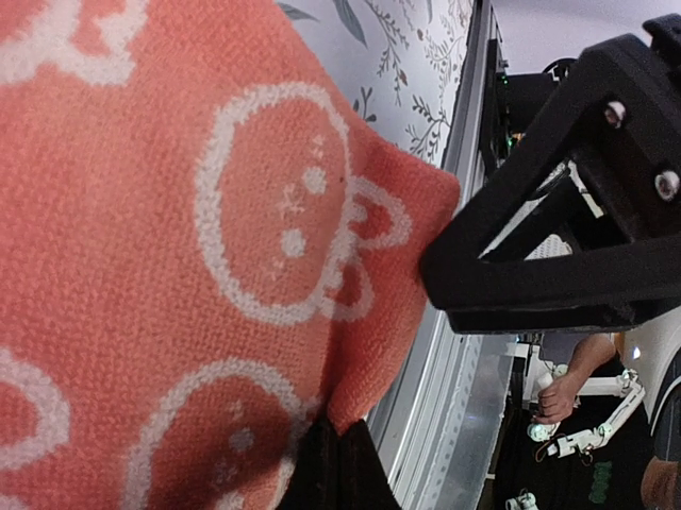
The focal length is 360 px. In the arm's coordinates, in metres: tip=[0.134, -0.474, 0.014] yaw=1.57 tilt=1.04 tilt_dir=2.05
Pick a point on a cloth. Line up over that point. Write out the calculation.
Cloth: pixel (214, 234)
Where the gripper would land: (337, 432)
Offset right in the image: about -0.040 m
Offset up in the image: about 0.056 m
Image right, in the arm's axes = (cos(yaw), sin(yaw)) = (cos(1.57), sin(1.57)) = (0.001, 1.000)
Image up, in the arm's axes = (-sin(yaw), cos(yaw)) = (-1.000, 0.001)
Move = offset right * image right + offset up * image up = -0.040 * (0.001, 1.000) + 0.056 * (-1.000, 0.001) = (-0.056, -0.040) m
Goal = tip + move = (0.134, -0.474) + (-0.056, -0.040) = (0.078, -0.514) m
Distance to move = sqrt((-0.056)^2 + (-0.040)^2) = 0.069 m
Lined up already (within 0.02 m)? 0.069 >= 0.02, so no
